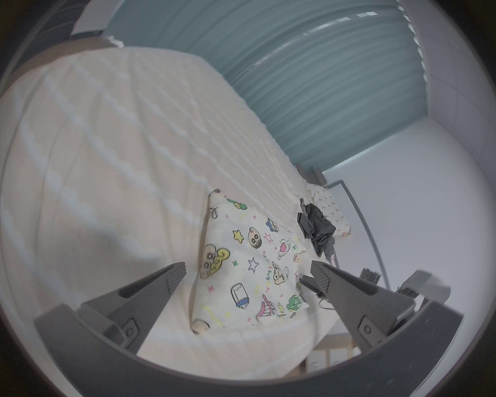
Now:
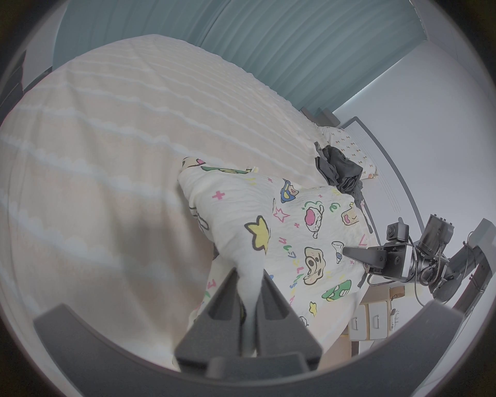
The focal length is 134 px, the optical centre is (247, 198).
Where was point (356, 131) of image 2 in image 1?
[339, 193]
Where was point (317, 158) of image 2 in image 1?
[299, 213]
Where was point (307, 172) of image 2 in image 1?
[289, 224]
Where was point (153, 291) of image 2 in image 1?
[185, 287]
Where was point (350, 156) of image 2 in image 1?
[328, 214]
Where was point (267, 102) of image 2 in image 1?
[271, 158]
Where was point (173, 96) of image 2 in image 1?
[210, 141]
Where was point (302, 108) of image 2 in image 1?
[296, 163]
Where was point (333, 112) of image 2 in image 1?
[323, 172]
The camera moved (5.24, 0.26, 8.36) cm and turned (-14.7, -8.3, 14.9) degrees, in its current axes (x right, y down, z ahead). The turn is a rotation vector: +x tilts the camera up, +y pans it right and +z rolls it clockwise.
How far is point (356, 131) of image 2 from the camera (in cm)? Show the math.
Match in image 1: (339, 193)
Lens distortion: too large to triangulate
Estimated depth ≈ 113.5 cm
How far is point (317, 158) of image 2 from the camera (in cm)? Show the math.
Match in image 1: (299, 213)
Lens distortion: too large to triangulate
Estimated depth ≈ 48.7 cm
